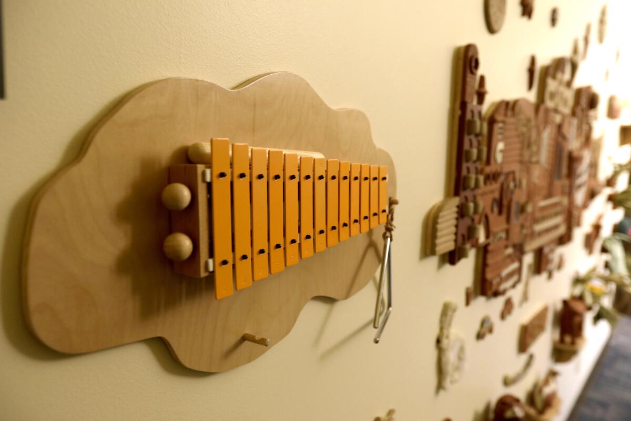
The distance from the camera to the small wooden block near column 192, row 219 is 47.3 centimeters.
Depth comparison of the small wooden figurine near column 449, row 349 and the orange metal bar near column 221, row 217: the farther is the small wooden figurine.
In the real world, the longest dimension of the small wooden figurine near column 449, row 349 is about 16.2 centimeters.
